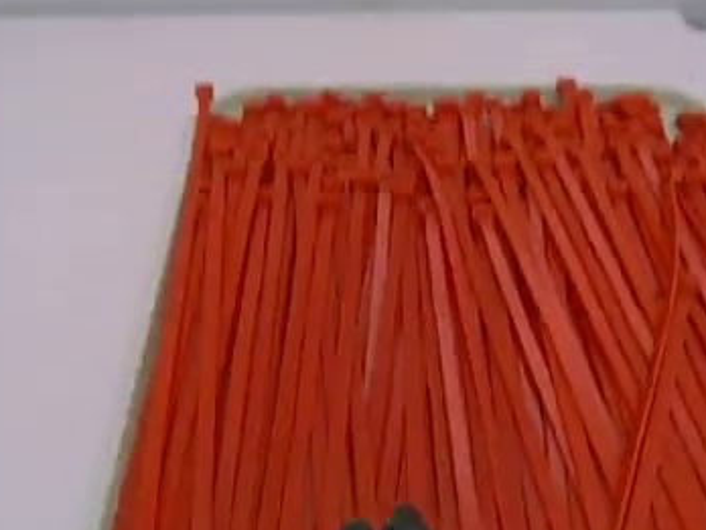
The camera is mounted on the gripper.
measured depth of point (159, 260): 13.2 in.
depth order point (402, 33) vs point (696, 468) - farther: Point (402, 33).
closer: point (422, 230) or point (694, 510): Point (694, 510).
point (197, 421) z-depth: 10.6 in.
